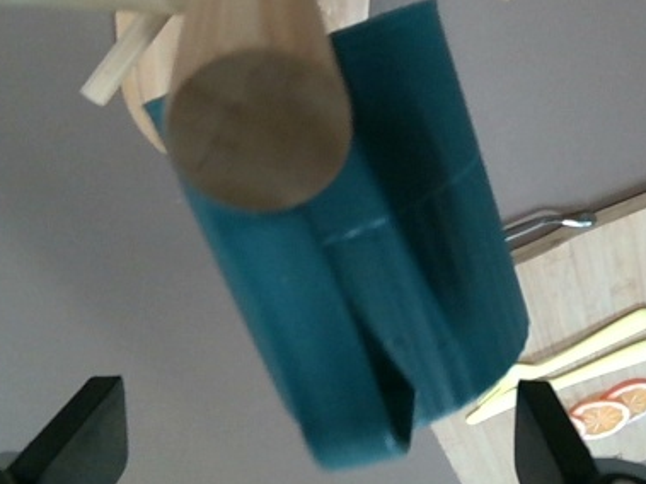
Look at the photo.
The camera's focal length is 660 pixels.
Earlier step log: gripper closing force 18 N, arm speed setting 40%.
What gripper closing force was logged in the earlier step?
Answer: The logged gripper closing force was 18 N.
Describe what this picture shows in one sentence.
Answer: A teal cloth hangs on a wooden stand with pegs above a grey surface, with a light wooden board holding pale yellow utensils and citrus slices off to the right.
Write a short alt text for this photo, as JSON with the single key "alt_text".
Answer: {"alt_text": "View from a gripper looking down at a wooden stand with cloth draped on it, over a grey surface"}
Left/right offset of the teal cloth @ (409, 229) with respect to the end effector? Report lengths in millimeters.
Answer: right 19 millimeters
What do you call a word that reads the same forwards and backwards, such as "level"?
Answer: It is called a palindrome.
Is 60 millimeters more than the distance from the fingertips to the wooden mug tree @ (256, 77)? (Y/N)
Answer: N
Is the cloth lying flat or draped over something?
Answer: It is draped over the wooden stand, hanging in folds.
